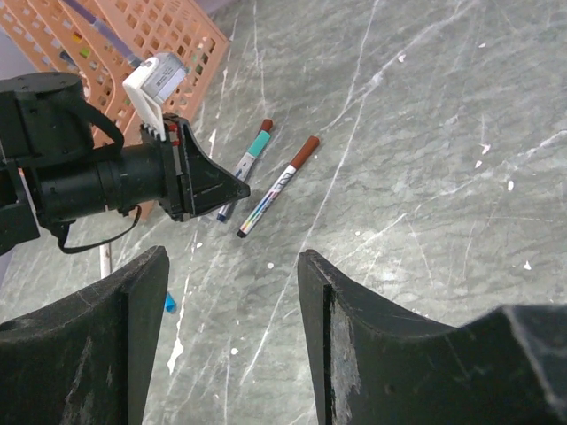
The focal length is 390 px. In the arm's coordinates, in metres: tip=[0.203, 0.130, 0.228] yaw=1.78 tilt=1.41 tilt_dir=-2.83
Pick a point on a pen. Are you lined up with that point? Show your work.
Pen: at (312, 142)
Spot straight below the gripper: (396, 344)
Error right in the image ≈ -0.049 m
Error up in the image ≈ 0.222 m
Image right, in the arm's axes = (cos(yaw), sin(yaw)) = (cos(1.78), sin(1.78)) = (-0.208, 0.978)
Image up, in the arm's axes = (-sin(yaw), cos(yaw)) = (-0.978, -0.208)
Move = error right × image right + error up × image up = -0.049 × (-0.208, 0.978) + 0.222 × (-0.978, -0.208) = (-0.207, -0.094) m
Goal = tip + move = (0.203, 0.130) + (-0.207, -0.094) = (-0.004, 0.036) m
Distance to move = √((-0.207)² + (-0.094)²) = 0.227 m
Lined up (within 0.02 m)? 0.227 ≥ 0.02, so no
